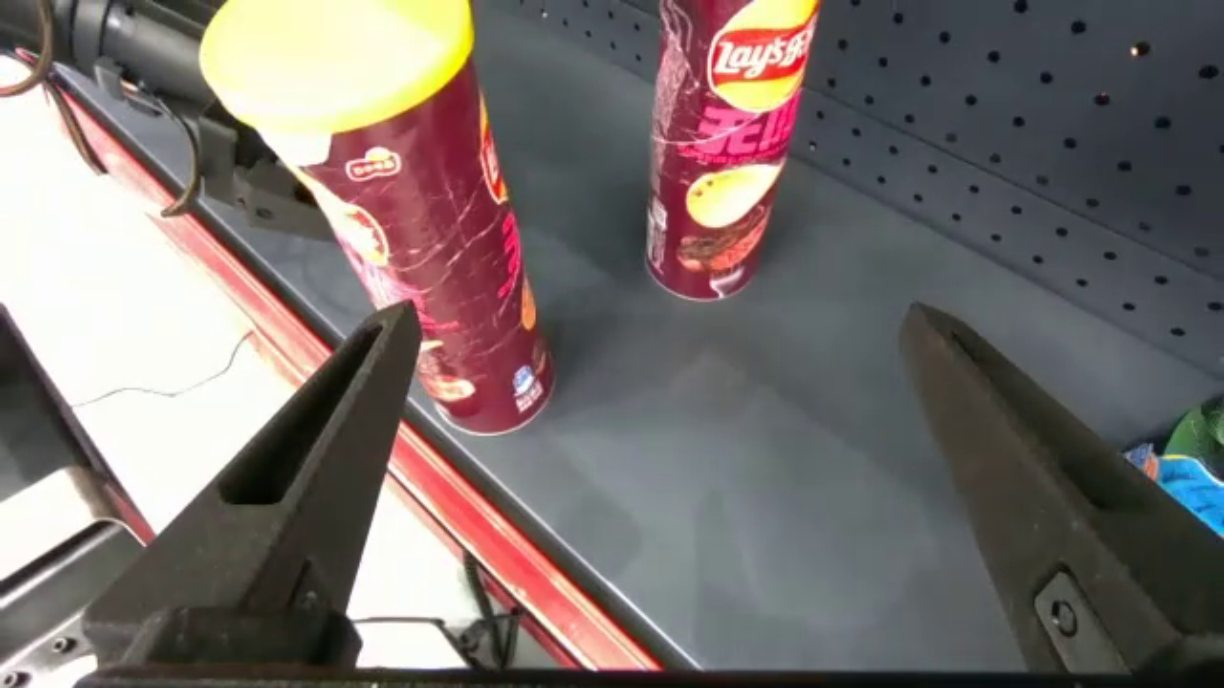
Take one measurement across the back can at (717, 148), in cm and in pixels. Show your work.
Actual span ≈ 5.7 cm
Opposite edges: (655, 145), (786, 152)
Span in the image = √((786 − 655)² + (152 − 145)²) = 131 px
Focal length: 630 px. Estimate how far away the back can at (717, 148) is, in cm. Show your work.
Distance from the camera = focal length × actual span ÷ span in the image = 630 × 5.7 ÷ 131 = 27.4 cm
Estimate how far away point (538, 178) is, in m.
0.416
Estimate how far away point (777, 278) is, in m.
0.364
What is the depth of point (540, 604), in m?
0.290
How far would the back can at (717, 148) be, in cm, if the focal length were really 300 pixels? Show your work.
Distance from the camera = focal length × actual span ÷ span in the image = 300 × 5.7 ÷ 131 = 13.1 cm
